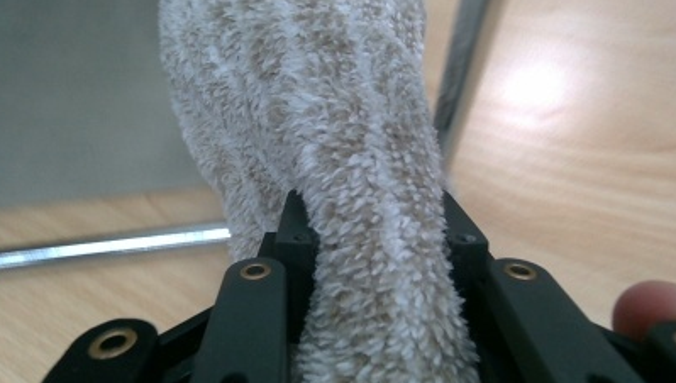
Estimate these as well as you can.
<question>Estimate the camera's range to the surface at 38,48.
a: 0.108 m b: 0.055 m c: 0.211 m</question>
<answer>c</answer>
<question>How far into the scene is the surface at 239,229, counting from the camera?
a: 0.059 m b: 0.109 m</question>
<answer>b</answer>
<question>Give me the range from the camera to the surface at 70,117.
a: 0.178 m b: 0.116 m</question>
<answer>a</answer>
